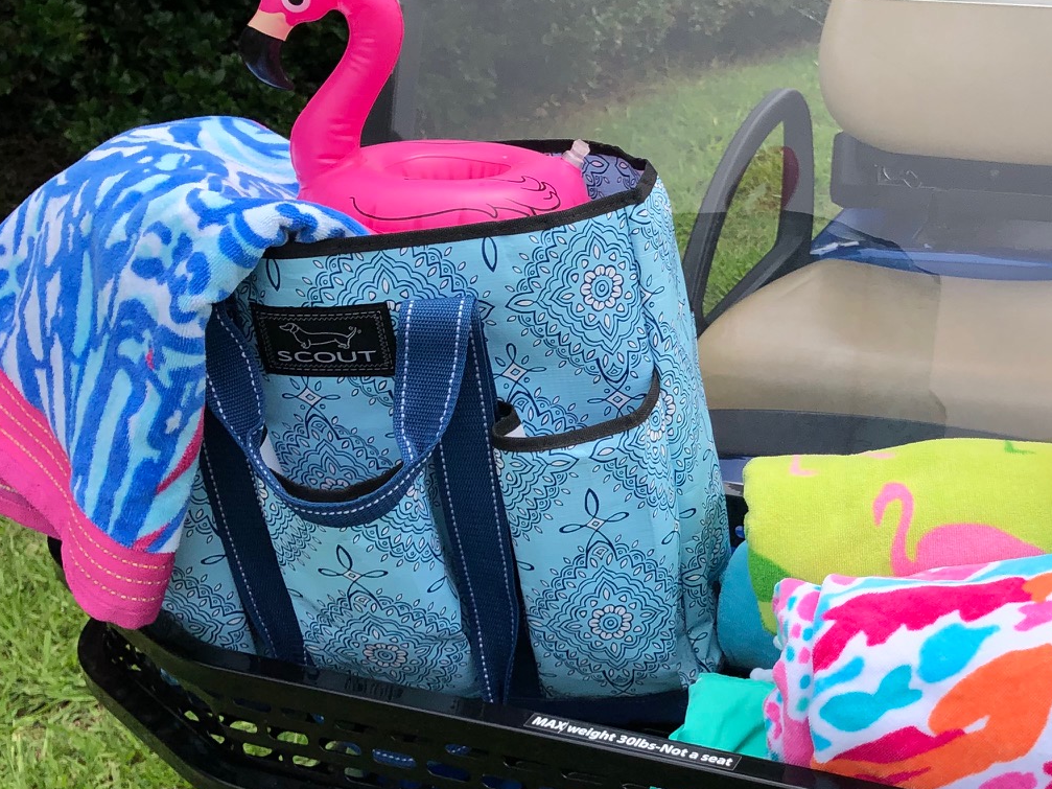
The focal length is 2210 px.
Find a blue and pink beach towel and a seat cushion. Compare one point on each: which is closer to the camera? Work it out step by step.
Blue and pink beach towel: pixel (102, 344), depth: about 143.1 cm
Seat cushion: pixel (1021, 348), depth: about 192.6 cm
Depths: 143.1 < 192.6
Answer: blue and pink beach towel
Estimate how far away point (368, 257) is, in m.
1.45
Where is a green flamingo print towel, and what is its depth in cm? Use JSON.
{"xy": [928, 507], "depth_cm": 156.5}
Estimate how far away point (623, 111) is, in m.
2.02
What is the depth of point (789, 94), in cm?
197.3
